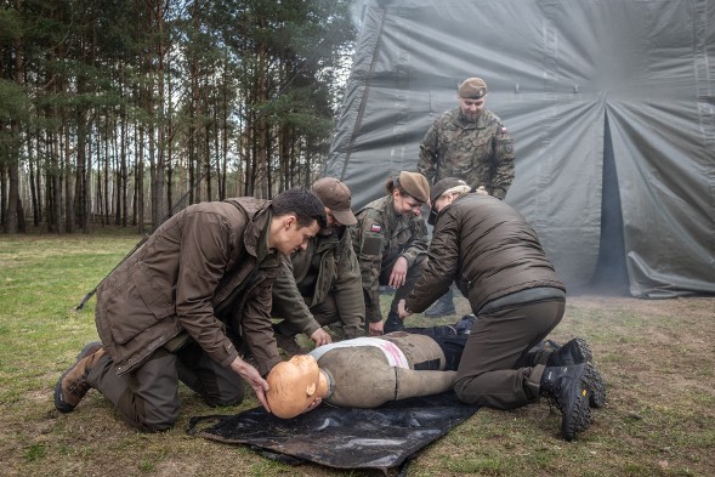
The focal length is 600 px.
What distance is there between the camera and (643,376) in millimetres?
3852

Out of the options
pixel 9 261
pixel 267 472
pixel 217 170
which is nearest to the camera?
pixel 267 472

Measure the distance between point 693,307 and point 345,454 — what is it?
4.78m

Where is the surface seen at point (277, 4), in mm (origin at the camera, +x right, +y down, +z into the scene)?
(-2412, -7055, 17822)

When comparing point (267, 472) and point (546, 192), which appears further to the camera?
point (546, 192)

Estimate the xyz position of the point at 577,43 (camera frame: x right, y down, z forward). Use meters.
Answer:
(2.47, -2.19, 6.69)

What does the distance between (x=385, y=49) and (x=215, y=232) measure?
4819 millimetres

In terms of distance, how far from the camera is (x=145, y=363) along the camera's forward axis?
2936 millimetres

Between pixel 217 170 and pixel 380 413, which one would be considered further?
pixel 217 170

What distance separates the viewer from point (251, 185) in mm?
19514

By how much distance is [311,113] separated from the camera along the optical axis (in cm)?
1772

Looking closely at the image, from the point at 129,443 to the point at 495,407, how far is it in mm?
1862

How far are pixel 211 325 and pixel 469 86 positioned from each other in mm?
3621

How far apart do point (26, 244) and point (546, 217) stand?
11.8 m

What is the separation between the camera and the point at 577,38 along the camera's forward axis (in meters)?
6.70

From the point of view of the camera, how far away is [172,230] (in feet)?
9.46

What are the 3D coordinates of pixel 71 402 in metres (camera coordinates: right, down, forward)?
(-1.51, 0.87, 3.14)

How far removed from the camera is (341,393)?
3.19m

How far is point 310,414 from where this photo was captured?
3137mm

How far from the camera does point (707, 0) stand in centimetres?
650

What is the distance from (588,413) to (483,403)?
60cm

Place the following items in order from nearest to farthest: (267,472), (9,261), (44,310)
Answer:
1. (267,472)
2. (44,310)
3. (9,261)

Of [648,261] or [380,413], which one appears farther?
[648,261]
